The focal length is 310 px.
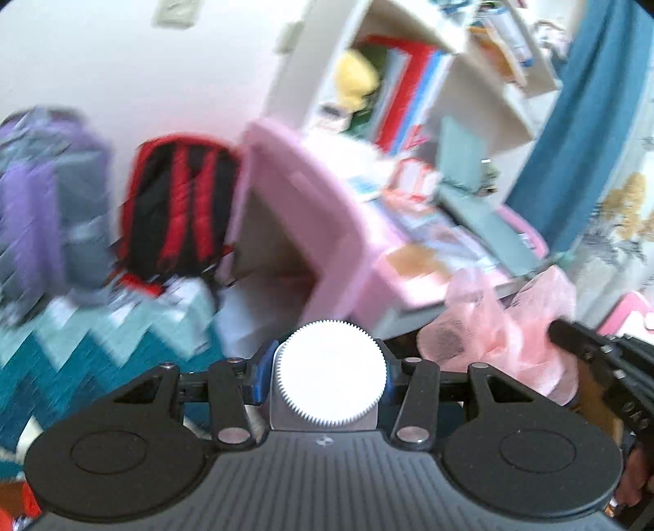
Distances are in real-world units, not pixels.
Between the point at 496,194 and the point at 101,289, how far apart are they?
1520 mm

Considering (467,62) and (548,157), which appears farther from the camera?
(548,157)

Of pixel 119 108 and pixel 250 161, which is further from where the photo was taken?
pixel 250 161

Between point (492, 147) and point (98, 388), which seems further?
point (492, 147)

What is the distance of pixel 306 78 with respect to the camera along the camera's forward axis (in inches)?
20.88

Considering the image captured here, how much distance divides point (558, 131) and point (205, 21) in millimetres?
1366

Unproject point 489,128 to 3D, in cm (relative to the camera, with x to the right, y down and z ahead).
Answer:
(72.6, -62.7, 108.8)

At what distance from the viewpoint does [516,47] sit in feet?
1.895

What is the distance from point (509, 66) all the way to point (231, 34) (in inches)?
29.02

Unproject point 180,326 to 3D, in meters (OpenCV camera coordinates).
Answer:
(-0.319, 0.121, 0.622)

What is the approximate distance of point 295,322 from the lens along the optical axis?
36.84 inches

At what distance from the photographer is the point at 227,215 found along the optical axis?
27.73 inches

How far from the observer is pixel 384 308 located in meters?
0.406

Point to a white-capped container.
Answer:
[332,382]

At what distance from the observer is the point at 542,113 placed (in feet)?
3.178

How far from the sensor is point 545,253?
1.039 metres

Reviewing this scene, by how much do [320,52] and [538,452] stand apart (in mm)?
656

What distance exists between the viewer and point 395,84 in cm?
56.6
